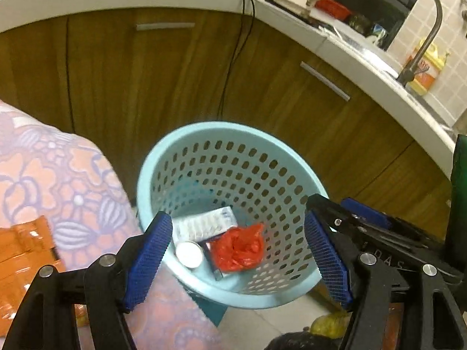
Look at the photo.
Is the pink striped cloth at (44, 177) neither right of the centre nor in the exact middle of the photo?
a) yes b) no

a)

Panning which way, left or right, would carry the pink striped cloth at (44, 177) out of view before it ever reaches the centre?
a) right b) left

a)

